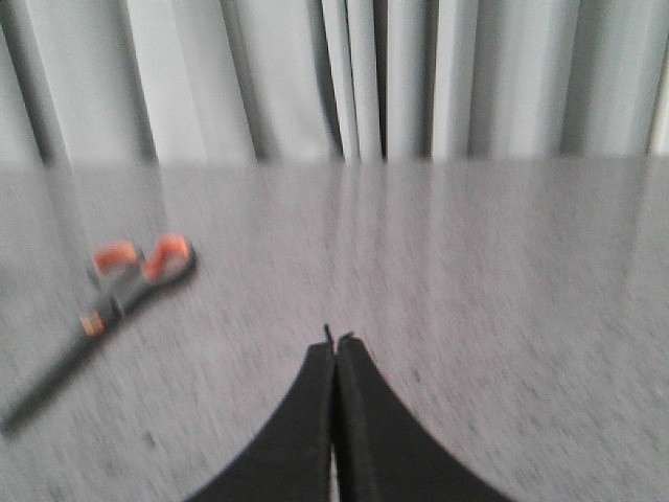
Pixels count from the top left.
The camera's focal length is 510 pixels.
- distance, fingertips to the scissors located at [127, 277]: 28.7 cm
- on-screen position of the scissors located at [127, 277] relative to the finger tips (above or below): above
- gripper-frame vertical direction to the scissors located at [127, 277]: down
